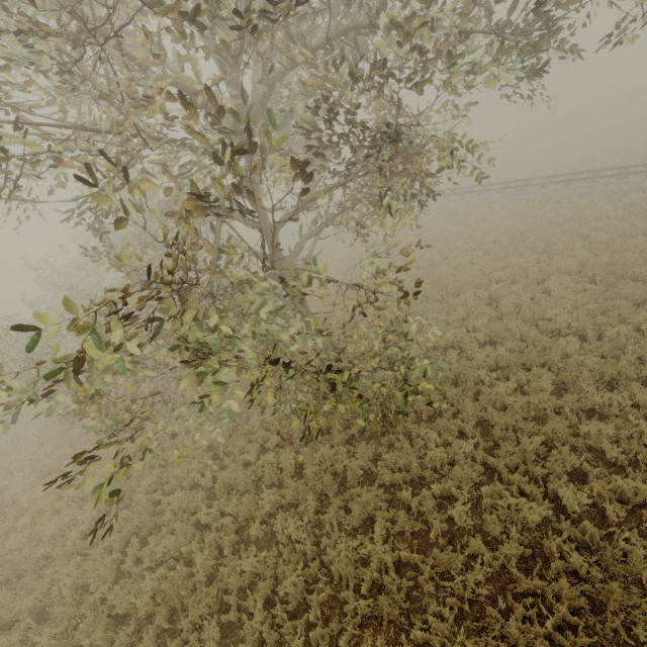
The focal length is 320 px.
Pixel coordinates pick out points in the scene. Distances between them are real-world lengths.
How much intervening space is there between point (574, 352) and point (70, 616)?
44.9ft

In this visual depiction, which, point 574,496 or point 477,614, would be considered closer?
point 477,614

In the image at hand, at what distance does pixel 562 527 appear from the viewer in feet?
19.2

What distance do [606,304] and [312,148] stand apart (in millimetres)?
10818

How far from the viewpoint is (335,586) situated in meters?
6.19

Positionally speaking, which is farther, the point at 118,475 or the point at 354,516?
the point at 354,516

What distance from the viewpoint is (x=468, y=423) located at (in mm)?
8320

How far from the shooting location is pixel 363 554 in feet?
21.4

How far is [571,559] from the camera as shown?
523cm

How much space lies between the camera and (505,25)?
5.21 meters

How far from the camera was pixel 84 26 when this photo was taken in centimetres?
287

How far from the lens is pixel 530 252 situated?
47.2 ft

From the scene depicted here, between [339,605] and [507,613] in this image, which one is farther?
[339,605]

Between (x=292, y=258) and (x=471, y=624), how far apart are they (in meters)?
8.90

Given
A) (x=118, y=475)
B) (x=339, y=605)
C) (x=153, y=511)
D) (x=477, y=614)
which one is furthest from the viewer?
(x=153, y=511)

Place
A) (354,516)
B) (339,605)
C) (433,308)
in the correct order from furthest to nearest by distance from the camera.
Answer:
(433,308)
(354,516)
(339,605)

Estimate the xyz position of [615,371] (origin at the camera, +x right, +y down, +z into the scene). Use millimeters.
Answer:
(6948, 1144, 7707)

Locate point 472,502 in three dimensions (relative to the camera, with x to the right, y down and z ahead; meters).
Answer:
(3.12, 3.76, 6.77)

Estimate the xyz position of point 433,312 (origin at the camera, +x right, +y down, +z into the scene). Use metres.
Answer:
(4.21, -0.41, 12.43)

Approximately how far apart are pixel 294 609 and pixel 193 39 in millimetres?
8938

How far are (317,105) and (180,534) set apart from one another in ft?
30.1

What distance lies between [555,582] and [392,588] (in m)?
2.69

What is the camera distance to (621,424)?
6996 mm
